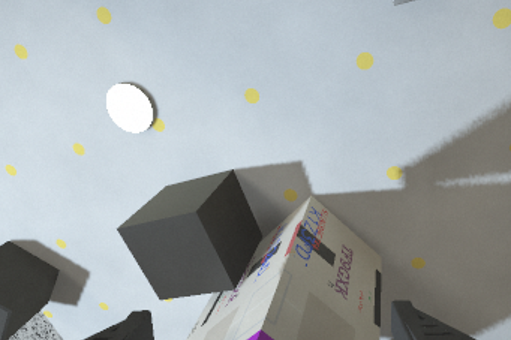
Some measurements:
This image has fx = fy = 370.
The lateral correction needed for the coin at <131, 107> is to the left.
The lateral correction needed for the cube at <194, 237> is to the left.
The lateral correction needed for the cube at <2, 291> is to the left.
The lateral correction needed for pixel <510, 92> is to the right.
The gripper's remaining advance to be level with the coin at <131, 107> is 0.073 metres.
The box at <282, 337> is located 0.005 metres from the end effector's fingertips.
